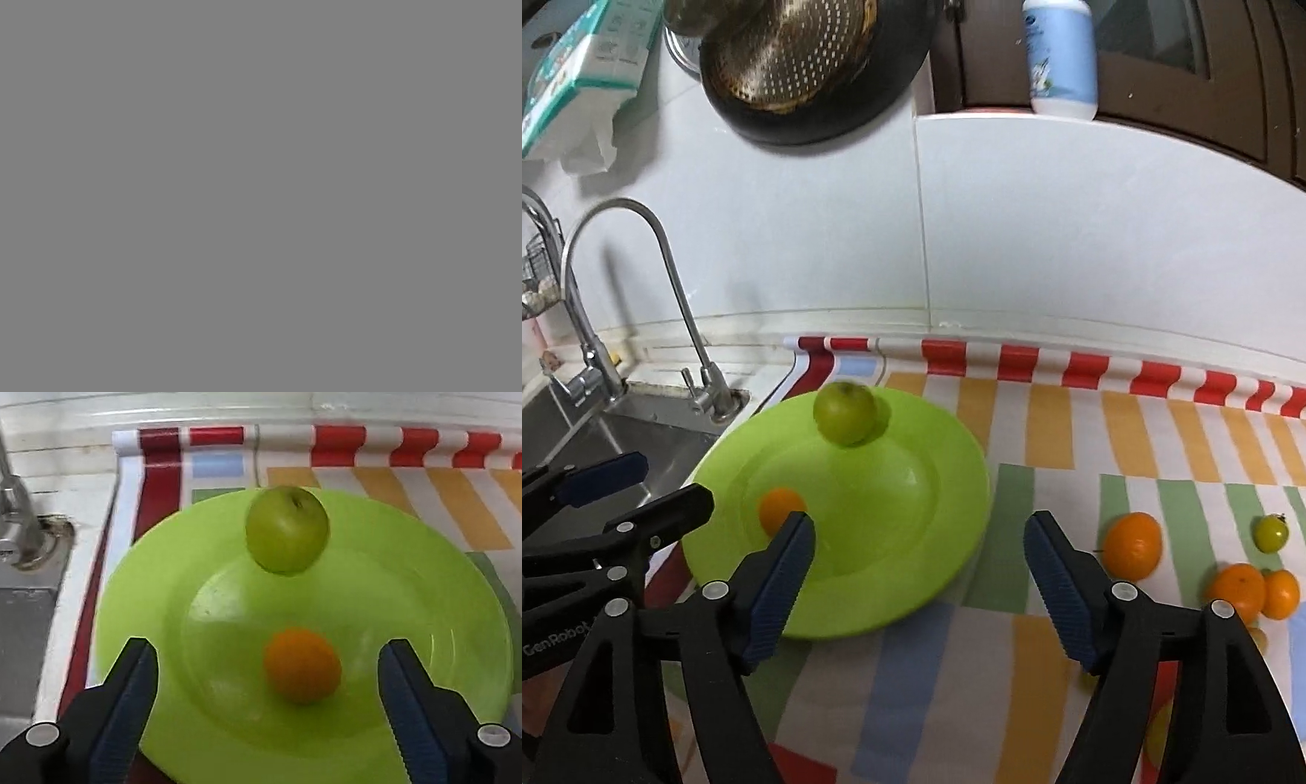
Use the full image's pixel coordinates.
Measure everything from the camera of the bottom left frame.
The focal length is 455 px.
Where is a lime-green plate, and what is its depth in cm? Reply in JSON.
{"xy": [458, 612], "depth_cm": 24.1}
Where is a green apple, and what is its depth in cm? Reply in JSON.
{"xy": [287, 529], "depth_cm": 25.5}
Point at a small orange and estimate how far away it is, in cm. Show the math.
Pixel: (301, 665)
Edges: (266, 676), (338, 656)
Size in the image = sqrt((338 - 266)^2 + (676 - 656)^2) = 75 px
Real size: about 3.3 cm
Depth = focal length * real size / size in the image = 455 * 3.3 / 75 = 20.0 cm
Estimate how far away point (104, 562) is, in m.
0.28
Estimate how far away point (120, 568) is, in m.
0.24
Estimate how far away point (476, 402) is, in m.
0.37
